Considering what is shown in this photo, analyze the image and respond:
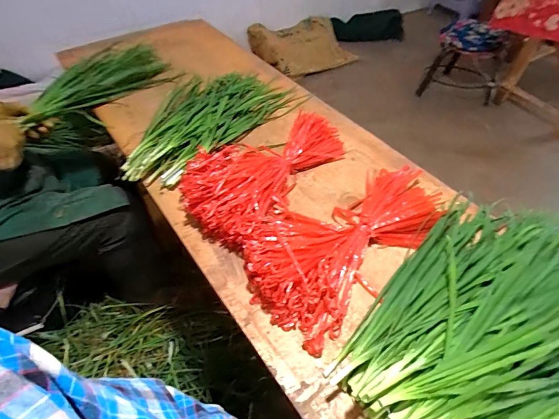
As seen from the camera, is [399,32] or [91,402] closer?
[91,402]

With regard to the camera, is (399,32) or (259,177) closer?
(259,177)

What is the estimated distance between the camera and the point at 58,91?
2.336ft

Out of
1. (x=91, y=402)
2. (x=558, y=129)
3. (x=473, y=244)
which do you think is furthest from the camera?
(x=558, y=129)

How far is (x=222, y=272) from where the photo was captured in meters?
0.52

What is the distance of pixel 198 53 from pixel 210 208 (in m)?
0.66

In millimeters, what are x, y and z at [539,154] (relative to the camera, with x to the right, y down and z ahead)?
(1240, -260, 1614)

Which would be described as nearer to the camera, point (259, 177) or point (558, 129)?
point (259, 177)

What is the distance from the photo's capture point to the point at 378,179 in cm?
63.2

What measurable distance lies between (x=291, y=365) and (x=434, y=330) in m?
0.18

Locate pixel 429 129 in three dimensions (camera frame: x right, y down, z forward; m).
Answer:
(0.744, -0.399, 1.681)

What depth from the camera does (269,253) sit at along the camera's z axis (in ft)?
1.57

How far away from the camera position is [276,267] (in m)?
0.46

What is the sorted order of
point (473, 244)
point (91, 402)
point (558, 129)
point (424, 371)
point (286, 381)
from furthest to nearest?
point (558, 129) > point (473, 244) > point (286, 381) > point (424, 371) > point (91, 402)

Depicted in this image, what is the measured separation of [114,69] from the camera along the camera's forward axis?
0.79 metres

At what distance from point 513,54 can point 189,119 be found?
1855 millimetres

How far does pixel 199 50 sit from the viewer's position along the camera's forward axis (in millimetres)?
966

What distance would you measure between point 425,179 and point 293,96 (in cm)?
37.3

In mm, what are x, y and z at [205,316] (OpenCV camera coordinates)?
(-224, 323, 1022)

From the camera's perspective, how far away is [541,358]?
1.189ft

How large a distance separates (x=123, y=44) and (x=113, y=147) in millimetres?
310

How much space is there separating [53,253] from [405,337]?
0.75 metres

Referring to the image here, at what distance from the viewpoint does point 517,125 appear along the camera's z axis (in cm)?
173.6
